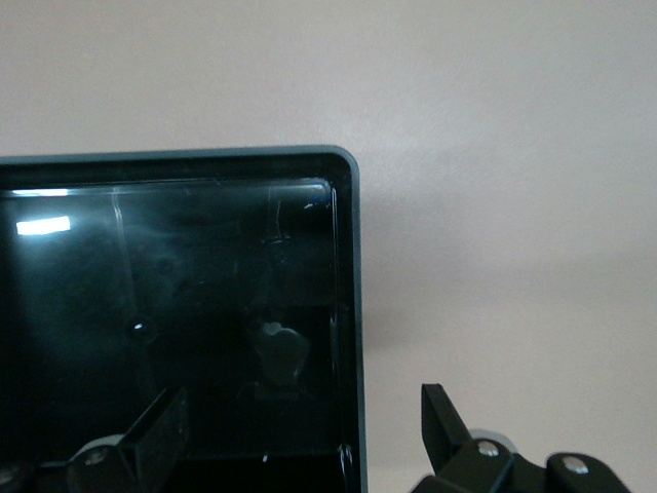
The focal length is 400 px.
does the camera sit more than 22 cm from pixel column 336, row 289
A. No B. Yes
B
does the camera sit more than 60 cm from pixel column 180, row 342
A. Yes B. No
B
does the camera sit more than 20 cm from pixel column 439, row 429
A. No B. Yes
A
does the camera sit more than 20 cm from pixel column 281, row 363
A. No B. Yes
B
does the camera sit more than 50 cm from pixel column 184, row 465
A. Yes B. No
B
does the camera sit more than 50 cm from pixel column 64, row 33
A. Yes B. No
B
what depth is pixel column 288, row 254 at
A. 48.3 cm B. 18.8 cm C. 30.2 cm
C
